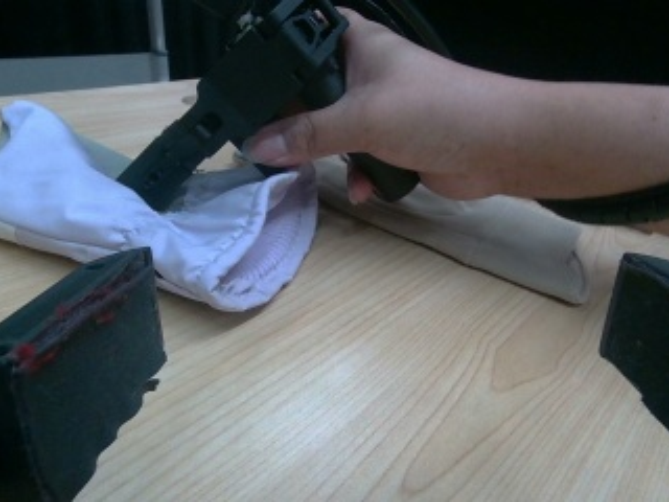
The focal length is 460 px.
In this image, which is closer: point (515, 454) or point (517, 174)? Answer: point (515, 454)
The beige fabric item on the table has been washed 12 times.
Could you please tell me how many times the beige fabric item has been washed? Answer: It has been washed 12 times.
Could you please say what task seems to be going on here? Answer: Someone seems to be using a hand-held black device to handle a piece of pale fabric on a table.
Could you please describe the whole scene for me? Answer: A person's hand holds a black device over a light wood-grain table, with part of it reaching down to a pale, gathered piece of fabric. A beige fabric item lies behind it, and two dark gripper jaws show at the left and right edges. The background is mostly dark.
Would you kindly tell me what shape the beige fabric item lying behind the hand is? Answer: It is long and narrow, like a flattened tube.
